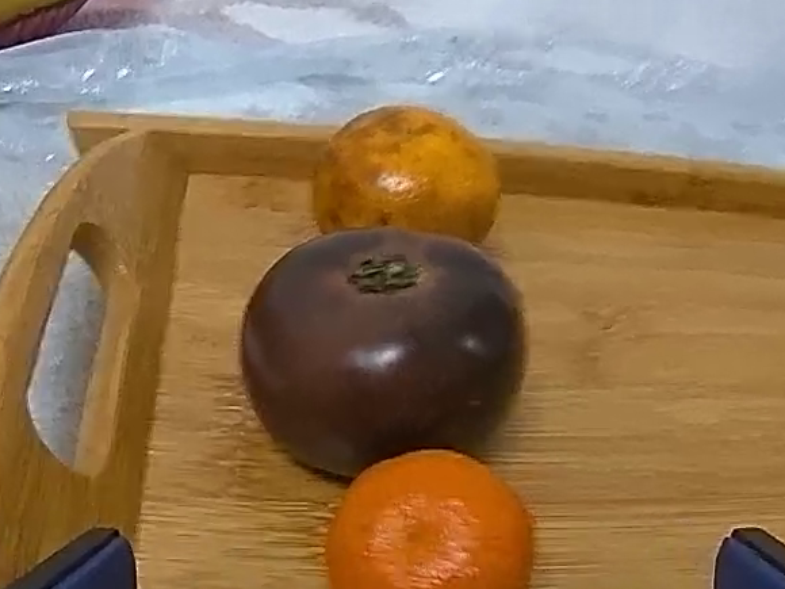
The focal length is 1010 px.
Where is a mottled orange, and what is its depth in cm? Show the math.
Pixel: (405, 173)
Edge pixels: (318, 165), (500, 179)
Span in the image = √((500 − 318)² + (179 − 165)²) = 183 px
True span ≈ 5.3 cm
Depth = focal length × true span ÷ span in the image = 1010 × 5.3 ÷ 183 = 29.3 cm
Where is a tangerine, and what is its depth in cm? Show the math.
Pixel: (428, 553)
Edge pixels: (324, 556), (533, 556)
Span in the image = 533 − 324 = 209 px
True span ≈ 4.0 cm
Depth = focal length × true span ÷ span in the image = 1010 × 4.0 ÷ 209 = 19.3 cm
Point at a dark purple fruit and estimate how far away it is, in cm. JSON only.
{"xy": [385, 350], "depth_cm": 21.5}
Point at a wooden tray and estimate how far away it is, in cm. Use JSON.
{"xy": [709, 417], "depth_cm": 27.6}
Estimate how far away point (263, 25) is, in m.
0.560
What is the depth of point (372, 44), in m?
0.518
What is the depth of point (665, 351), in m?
0.300
